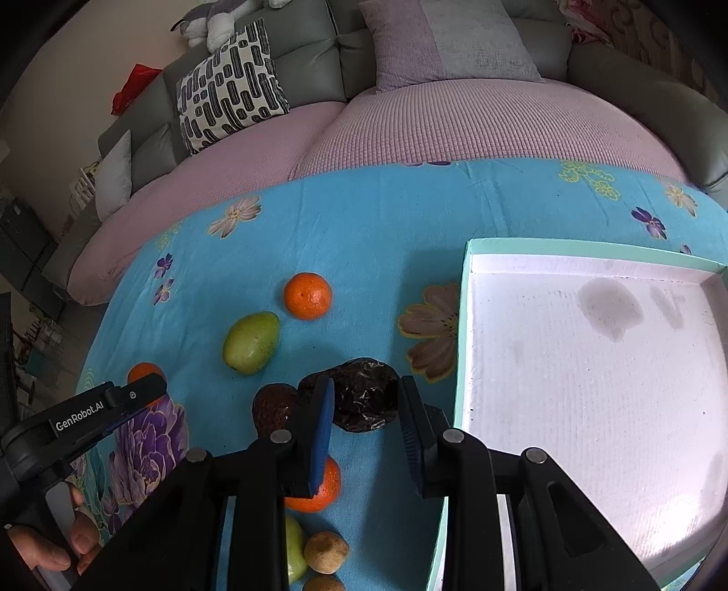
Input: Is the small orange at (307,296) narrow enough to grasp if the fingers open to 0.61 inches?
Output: No
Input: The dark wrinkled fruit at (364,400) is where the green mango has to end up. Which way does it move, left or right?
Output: Right
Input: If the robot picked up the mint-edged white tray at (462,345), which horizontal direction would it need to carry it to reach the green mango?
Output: Left
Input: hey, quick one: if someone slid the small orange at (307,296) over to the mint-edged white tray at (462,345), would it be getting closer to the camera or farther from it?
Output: Closer
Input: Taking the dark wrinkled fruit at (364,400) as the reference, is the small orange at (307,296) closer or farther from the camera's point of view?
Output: Farther
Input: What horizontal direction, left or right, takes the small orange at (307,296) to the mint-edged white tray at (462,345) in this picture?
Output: Right
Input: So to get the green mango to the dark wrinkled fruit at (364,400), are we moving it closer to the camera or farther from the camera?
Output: Closer
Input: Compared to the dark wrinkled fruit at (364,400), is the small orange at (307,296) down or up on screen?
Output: Up
